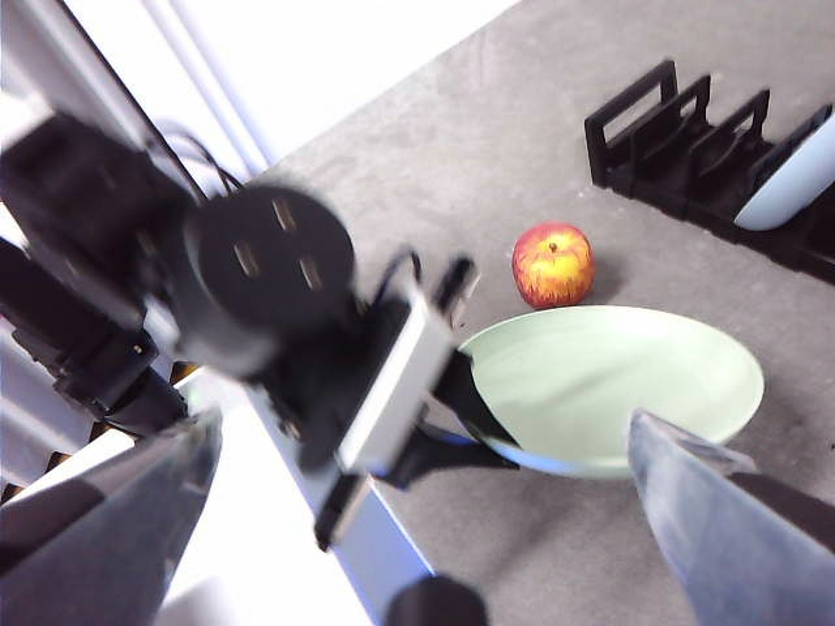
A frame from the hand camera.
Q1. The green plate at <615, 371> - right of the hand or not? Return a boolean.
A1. True

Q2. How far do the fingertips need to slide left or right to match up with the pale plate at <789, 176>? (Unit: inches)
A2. Right: 9.4 inches.

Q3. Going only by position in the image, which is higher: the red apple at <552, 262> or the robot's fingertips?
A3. The red apple at <552, 262>.

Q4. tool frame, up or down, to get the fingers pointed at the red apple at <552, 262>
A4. Down.

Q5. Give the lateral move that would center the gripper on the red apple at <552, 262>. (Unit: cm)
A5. Right: 10.4 centimeters.

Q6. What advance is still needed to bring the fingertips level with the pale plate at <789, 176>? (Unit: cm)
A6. 27.9 centimeters.

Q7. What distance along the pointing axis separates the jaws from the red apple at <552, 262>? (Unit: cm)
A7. 35.4 centimeters.

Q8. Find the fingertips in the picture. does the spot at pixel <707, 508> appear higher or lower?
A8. Lower.

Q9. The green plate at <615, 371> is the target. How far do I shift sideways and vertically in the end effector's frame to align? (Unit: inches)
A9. Right: 4.8 inches / down: 4.0 inches.

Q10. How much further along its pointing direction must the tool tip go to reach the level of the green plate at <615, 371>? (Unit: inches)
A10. 8.9 inches.

